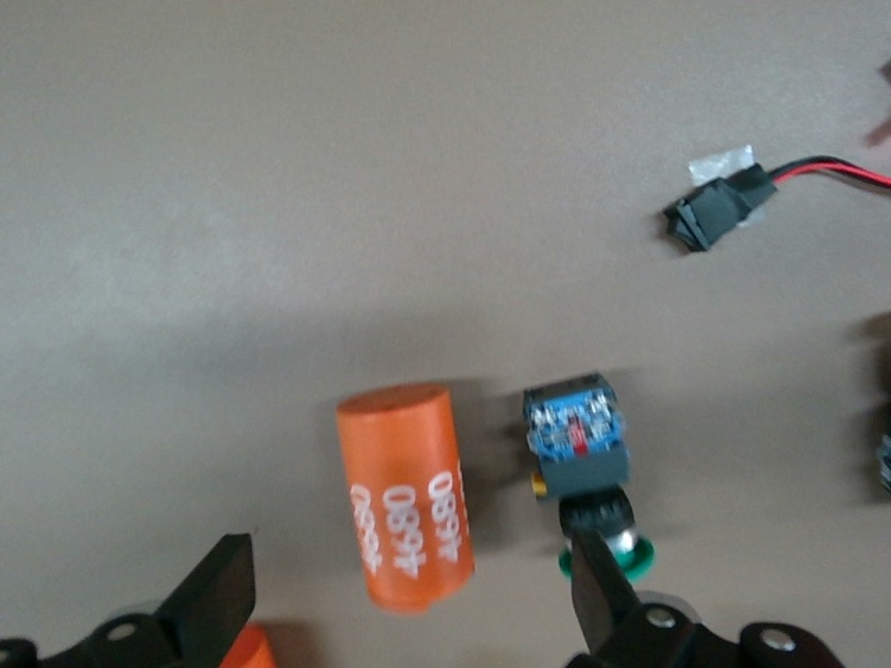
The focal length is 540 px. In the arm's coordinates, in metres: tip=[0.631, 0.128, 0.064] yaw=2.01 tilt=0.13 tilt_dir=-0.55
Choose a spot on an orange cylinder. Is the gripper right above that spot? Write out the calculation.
Orange cylinder: at (397, 430)
Spot straight below the gripper: (432, 491)
Gap right in the image ≈ -0.012 m
Gap up in the image ≈ 0.024 m
Image right, in the arm's axes = (cos(yaw), sin(yaw)) = (cos(2.01), sin(2.01)) = (-0.425, 0.905)
Image up, in the arm's axes = (-sin(yaw), cos(yaw)) = (-0.905, -0.425)
Move = gap right * image right + gap up * image up = -0.012 * (-0.425, 0.905) + 0.024 * (-0.905, -0.425) = (-0.017, -0.021) m
Goal = tip + move = (0.631, 0.128) + (-0.017, -0.021) = (0.614, 0.107) m
Length of the move = sqrt((-0.017)^2 + (-0.021)^2) = 0.027 m
Lined up (within 0.02 m)? 0.027 >= 0.02, so no
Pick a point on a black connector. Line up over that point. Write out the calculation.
Black connector: at (719, 205)
Spot straight below the gripper: (432, 491)
Gap right in the image ≈ 0.107 m
Gap up in the image ≈ 0.102 m
Image right, in the arm's axes = (cos(yaw), sin(yaw)) = (cos(2.01), sin(2.01)) = (-0.425, 0.905)
Image up, in the arm's axes = (-sin(yaw), cos(yaw)) = (-0.905, -0.425)
Move = gap right * image right + gap up * image up = 0.107 * (-0.425, 0.905) + 0.102 * (-0.905, -0.425) = (-0.138, 0.053) m
Goal = tip + move = (0.631, 0.128) + (-0.138, 0.053) = (0.493, 0.181) m
Length of the move = sqrt((-0.138)^2 + 0.053^2) = 0.148 m
Already lined up (within 0.02 m)? 0.148 >= 0.02, so no
